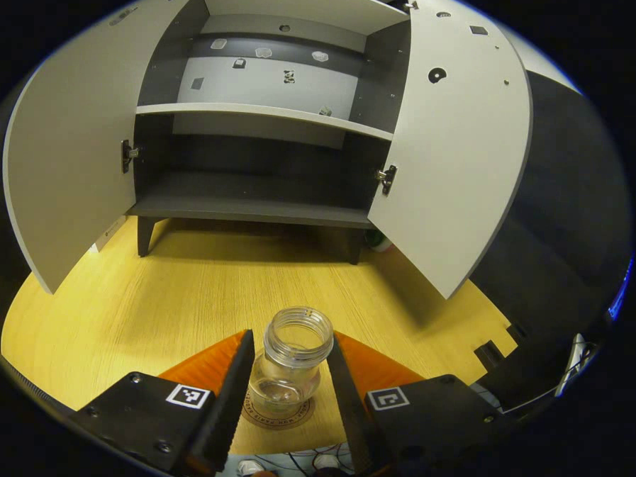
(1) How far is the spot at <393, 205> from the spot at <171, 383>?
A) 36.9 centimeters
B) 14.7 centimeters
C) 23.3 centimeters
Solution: A
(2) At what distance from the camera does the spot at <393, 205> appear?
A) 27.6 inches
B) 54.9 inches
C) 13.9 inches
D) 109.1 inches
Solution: C
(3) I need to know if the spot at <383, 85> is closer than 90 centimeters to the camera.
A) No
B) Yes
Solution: B
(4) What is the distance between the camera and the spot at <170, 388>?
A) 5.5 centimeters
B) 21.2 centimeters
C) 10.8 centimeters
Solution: A
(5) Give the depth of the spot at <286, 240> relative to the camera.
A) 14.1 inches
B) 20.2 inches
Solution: B
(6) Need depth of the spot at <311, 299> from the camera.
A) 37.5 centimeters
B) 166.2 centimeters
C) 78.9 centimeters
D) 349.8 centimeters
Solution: A
